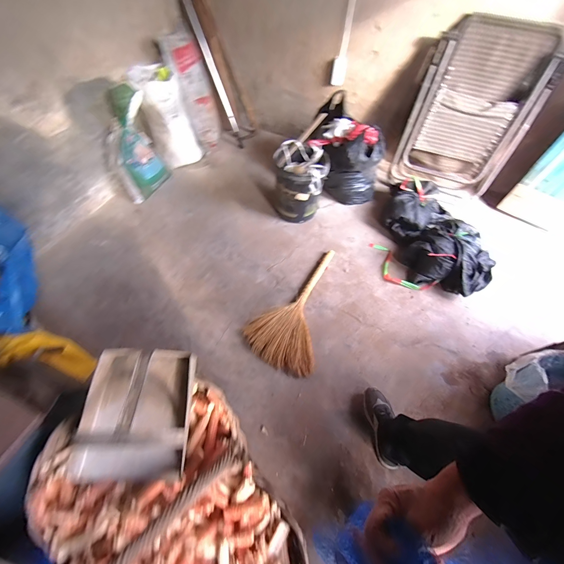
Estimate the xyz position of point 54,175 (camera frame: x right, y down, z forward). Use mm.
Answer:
(-1271, -593, 1507)

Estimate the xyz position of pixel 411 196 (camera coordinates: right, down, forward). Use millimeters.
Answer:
(811, -531, 1686)

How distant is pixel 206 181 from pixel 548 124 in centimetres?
213.6

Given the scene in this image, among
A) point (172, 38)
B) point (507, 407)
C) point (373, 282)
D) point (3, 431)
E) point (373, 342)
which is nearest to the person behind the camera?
point (3, 431)

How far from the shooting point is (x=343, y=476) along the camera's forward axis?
1.039 metres

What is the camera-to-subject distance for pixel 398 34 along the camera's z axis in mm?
1582

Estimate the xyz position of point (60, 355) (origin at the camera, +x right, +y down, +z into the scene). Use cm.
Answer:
(-86.1, 28.7, 104.8)

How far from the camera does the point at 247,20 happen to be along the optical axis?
178.1cm

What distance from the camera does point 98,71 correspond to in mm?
1551

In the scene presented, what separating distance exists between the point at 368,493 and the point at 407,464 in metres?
0.267

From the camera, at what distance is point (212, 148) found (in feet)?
7.220

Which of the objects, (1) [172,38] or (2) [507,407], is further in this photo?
(1) [172,38]

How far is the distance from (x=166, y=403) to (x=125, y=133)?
5.467ft

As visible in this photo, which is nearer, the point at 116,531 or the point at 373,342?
the point at 116,531

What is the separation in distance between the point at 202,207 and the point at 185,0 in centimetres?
132.2

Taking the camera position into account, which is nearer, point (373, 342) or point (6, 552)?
point (6, 552)

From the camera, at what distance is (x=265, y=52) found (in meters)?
1.886

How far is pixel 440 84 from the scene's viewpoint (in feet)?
5.116

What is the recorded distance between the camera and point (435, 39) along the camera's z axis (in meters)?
1.496

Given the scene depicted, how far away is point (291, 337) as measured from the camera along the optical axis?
1.283m

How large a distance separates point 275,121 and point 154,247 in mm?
1476

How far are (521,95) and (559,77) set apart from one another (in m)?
0.146

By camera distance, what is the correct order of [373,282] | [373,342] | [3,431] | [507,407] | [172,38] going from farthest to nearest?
[172,38] → [373,282] → [373,342] → [507,407] → [3,431]
